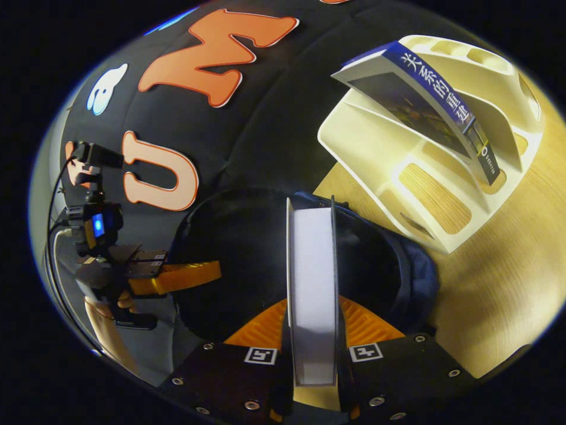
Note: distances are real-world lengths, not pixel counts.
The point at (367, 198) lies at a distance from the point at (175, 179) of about 51.8 cm.
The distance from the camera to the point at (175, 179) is 48.6 cm.
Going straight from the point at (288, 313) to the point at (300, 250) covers 5.0 cm.
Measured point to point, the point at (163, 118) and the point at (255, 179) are 34.0 cm apart.
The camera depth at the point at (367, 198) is 38.7 cm.
